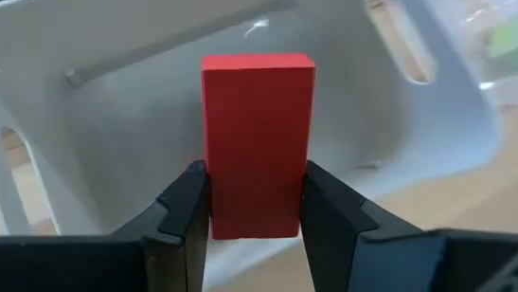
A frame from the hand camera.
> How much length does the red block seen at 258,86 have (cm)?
5.8 centimeters.
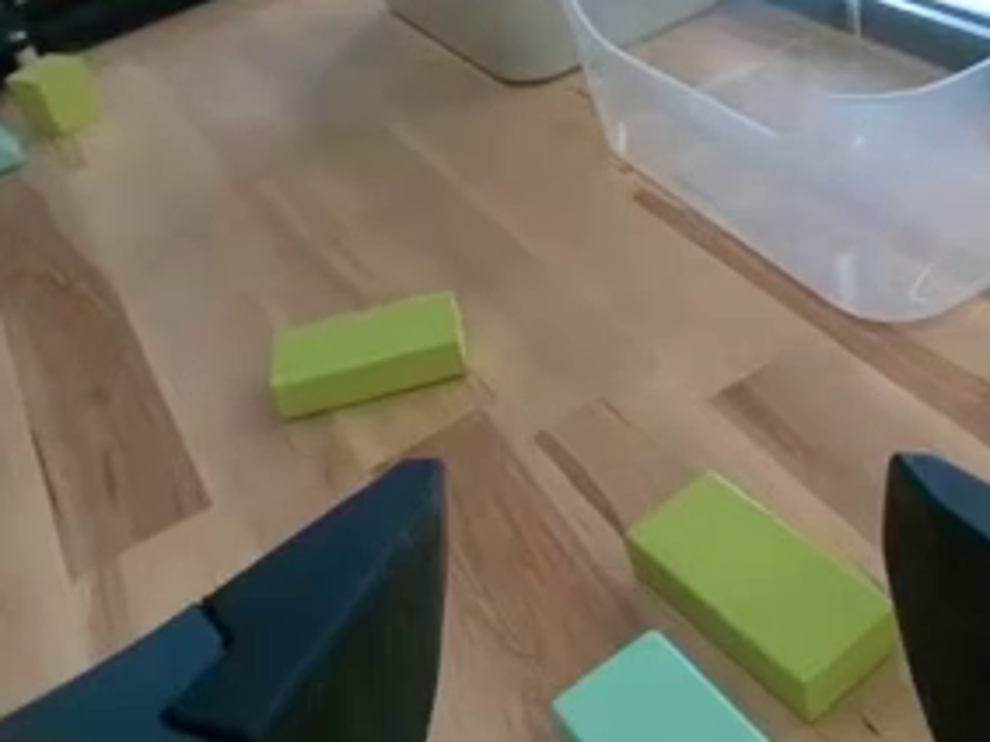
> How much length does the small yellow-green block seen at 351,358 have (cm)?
5.9 centimeters.
